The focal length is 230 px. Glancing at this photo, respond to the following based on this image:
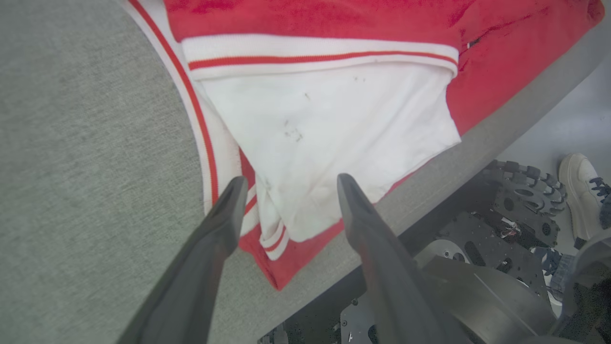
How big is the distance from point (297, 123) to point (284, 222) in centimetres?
5.7

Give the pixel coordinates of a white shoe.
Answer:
(577, 196)

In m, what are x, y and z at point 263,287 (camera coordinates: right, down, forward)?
(-0.026, 0.076, 0.144)

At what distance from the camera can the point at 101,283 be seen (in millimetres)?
120

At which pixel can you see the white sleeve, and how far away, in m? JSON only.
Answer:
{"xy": [324, 124], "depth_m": 0.139}

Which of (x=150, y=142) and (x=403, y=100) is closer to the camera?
(x=150, y=142)

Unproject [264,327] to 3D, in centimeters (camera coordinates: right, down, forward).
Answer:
(-2.7, 10.6, 14.9)

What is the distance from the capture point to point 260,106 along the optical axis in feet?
0.424

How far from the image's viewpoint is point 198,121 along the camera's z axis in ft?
0.437

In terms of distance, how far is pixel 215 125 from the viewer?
5.25 inches

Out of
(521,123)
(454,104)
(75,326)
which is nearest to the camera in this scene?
(75,326)

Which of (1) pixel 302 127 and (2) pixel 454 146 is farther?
(2) pixel 454 146

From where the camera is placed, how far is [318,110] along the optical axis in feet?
0.451

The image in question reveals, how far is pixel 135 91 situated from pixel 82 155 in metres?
0.044

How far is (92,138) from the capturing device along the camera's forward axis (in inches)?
4.80

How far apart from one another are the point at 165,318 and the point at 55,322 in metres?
0.127

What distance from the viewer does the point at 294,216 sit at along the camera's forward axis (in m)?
0.137

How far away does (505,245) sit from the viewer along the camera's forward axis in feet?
1.447

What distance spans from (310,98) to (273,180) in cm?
5.1
